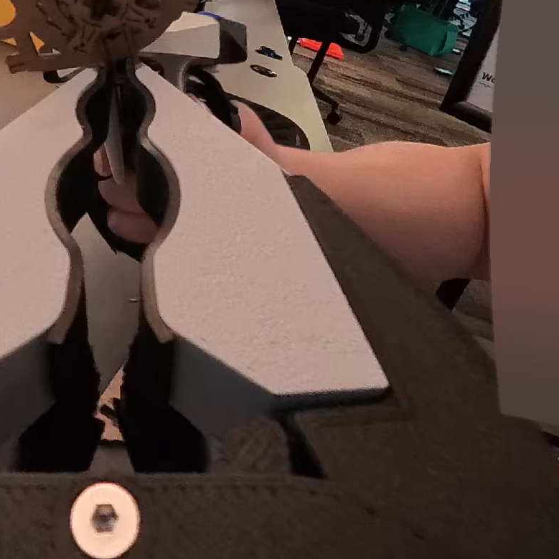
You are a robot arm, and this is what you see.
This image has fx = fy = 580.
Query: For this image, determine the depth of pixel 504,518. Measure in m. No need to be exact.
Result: Roughly 0.07 metres.
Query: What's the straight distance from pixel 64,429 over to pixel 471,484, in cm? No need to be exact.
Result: Roughly 20 centimetres.
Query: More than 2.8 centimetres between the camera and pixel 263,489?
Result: Yes.
